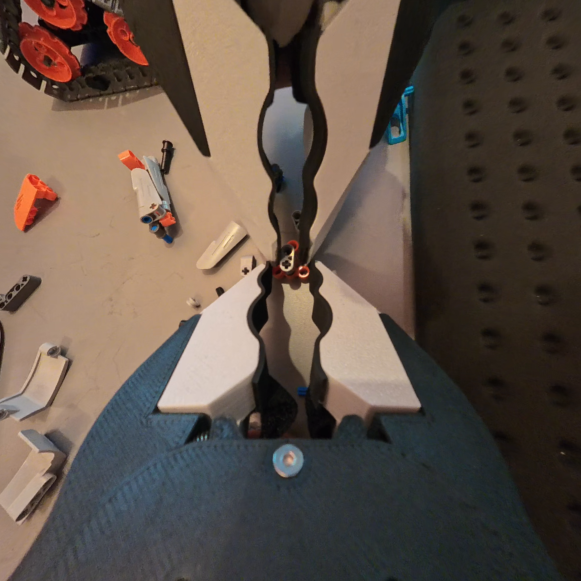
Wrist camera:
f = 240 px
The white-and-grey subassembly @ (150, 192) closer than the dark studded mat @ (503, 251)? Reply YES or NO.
NO
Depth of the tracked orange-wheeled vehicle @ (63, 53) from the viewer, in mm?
That's 198 mm.
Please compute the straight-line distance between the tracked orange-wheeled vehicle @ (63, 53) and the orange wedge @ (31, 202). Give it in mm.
About 127 mm.
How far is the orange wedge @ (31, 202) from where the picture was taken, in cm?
Somewhere near 18.5 cm.
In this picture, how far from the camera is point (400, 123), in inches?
Estimated at 6.4 in.
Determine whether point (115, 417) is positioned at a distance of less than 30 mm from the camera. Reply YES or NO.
NO
